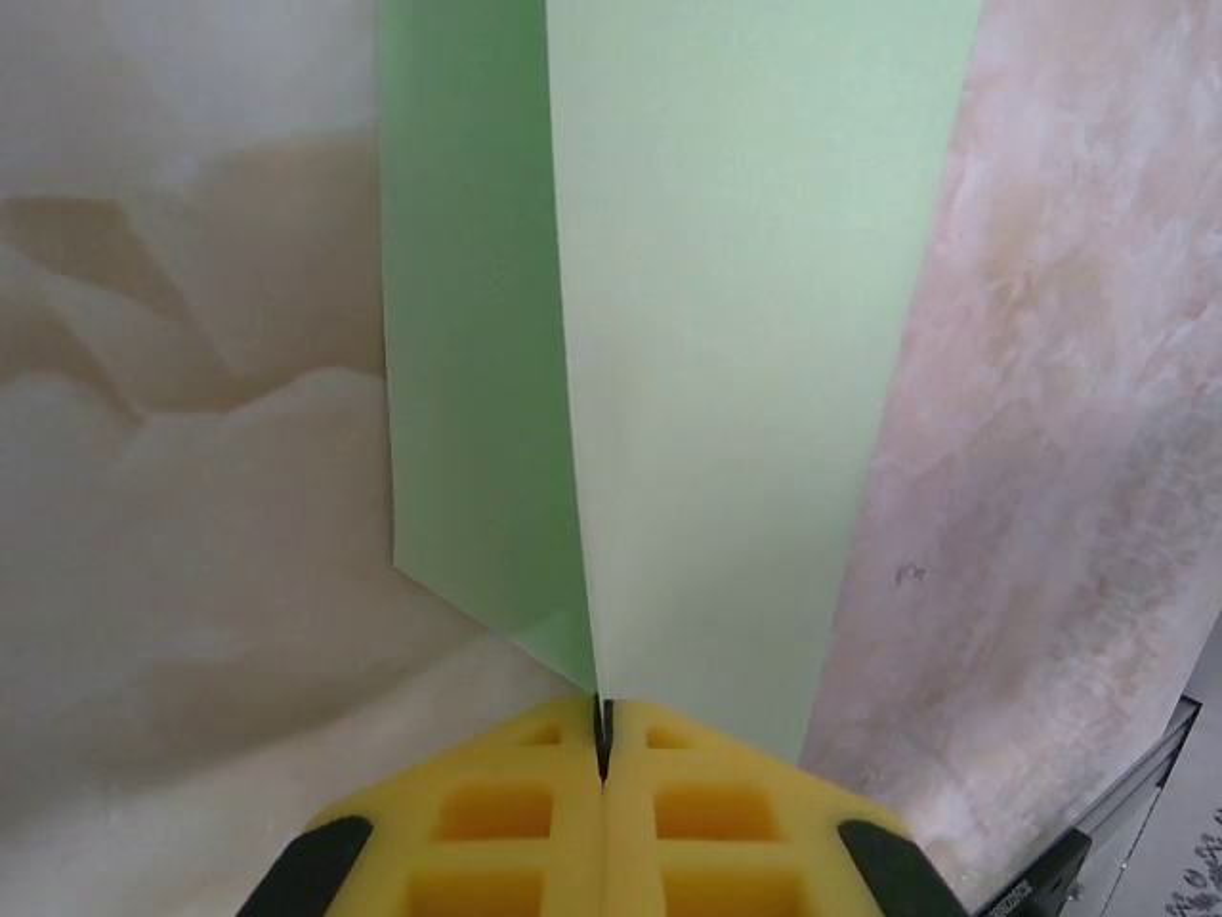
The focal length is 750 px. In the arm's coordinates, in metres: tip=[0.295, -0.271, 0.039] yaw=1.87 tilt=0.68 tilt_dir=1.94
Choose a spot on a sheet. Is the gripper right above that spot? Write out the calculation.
Sheet: pixel (745, 384)
Going straight down, the gripper lands at: (508, 651)
Offset right in the image: about 0.046 m
Offset up in the image: about 0.033 m
Image right, in the arm's axes = (cos(yaw), sin(yaw)) = (cos(1.87), sin(1.87)) = (-0.295, 0.956)
Image up, in the arm's axes = (-sin(yaw), cos(yaw)) = (-0.956, -0.295)
Move = offset right * image right + offset up * image up = 0.046 * (-0.295, 0.956) + 0.033 * (-0.956, -0.295) = (-0.045, 0.034) m
Target = tip + move = (0.295, -0.271) + (-0.045, 0.034) = (0.250, -0.237) m
Distance to move = sqrt((-0.045)^2 + 0.034^2) = 0.056 m
Lined up (within 0.02 m)? 0.056 >= 0.02, so no
